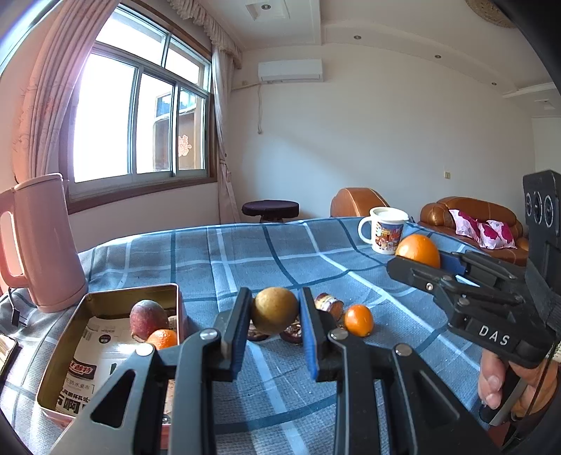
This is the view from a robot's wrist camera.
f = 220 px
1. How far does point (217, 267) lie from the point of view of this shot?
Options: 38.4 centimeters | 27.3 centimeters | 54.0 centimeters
38.4 centimeters
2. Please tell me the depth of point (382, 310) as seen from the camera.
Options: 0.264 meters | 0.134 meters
0.264 meters
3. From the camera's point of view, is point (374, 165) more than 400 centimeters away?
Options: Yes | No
No
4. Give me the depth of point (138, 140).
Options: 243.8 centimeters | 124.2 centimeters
124.2 centimeters
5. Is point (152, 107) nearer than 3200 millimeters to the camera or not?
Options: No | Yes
Yes
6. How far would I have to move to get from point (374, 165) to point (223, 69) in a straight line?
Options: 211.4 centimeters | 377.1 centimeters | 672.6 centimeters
211.4 centimeters
